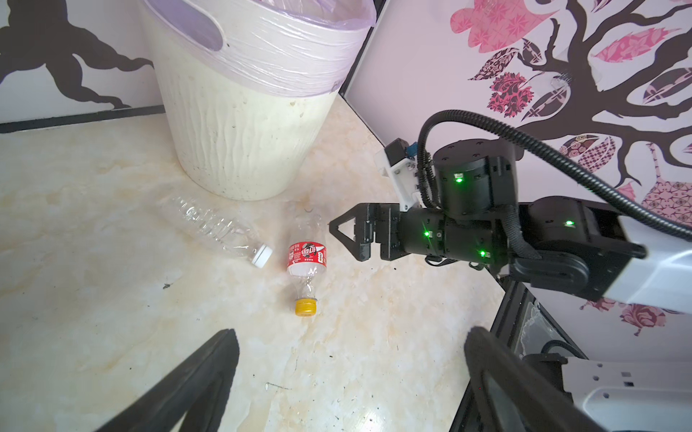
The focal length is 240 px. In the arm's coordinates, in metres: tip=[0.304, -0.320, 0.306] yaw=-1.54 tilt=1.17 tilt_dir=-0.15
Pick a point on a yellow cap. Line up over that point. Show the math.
Yellow cap: at (306, 308)
Going straight down, the gripper lands at: (256, 389)
Offset right in the picture ≈ 0.044 m
Offset up in the picture ≈ 0.086 m
Picture right, in the arm's axes = (cos(yaw), sin(yaw)) = (cos(-1.54), sin(-1.54)) = (0.031, -1.000)
Picture up, in the arm's axes = (-sin(yaw), cos(yaw)) = (1.000, 0.031)
Move = offset right × picture right + offset up × picture up = 0.044 × (0.031, -1.000) + 0.086 × (1.000, 0.031) = (0.087, -0.041) m
Goal = tip + move = (0.304, -0.320) + (0.087, -0.041) = (0.391, -0.361) m
Distance to move = √(0.087² + (-0.041)²) = 0.096 m
Lined up already (within 0.02 m)? 0.096 ≥ 0.02, so no
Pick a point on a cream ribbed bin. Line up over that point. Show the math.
Cream ribbed bin: at (239, 130)
Going straight down, the gripper lands at: (256, 389)
Offset right in the picture ≈ -0.092 m
Offset up in the picture ≈ 0.234 m
Picture right, in the arm's axes = (cos(yaw), sin(yaw)) = (cos(-1.54), sin(-1.54)) = (0.031, -1.000)
Picture up, in the arm's axes = (-sin(yaw), cos(yaw)) = (1.000, 0.031)
Move = offset right × picture right + offset up × picture up = -0.092 × (0.031, -1.000) + 0.234 × (1.000, 0.031) = (0.231, 0.099) m
Goal = tip + move = (0.304, -0.320) + (0.231, 0.099) = (0.535, -0.221) m
Distance to move = √(0.231² + 0.099²) = 0.251 m
Lined up already (within 0.02 m)? 0.251 ≥ 0.02, so no
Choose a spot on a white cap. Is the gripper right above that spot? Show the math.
White cap: at (262, 256)
Going straight down, the gripper lands at: (256, 389)
Offset right in the picture ≈ -0.029 m, after correcting for the viewing angle (in raw pixels, the point is right of the landing spot)
Offset up in the picture ≈ 0.151 m
Picture right, in the arm's axes = (cos(yaw), sin(yaw)) = (cos(-1.54), sin(-1.54)) = (0.031, -1.000)
Picture up, in the arm's axes = (-sin(yaw), cos(yaw)) = (1.000, 0.031)
Move = offset right × picture right + offset up × picture up = -0.029 × (0.031, -1.000) + 0.151 × (1.000, 0.031) = (0.150, 0.034) m
Goal = tip + move = (0.304, -0.320) + (0.150, 0.034) = (0.454, -0.286) m
Distance to move = √(0.150² + 0.034²) = 0.154 m
Lined up (within 0.02 m)? 0.154 ≥ 0.02, so no
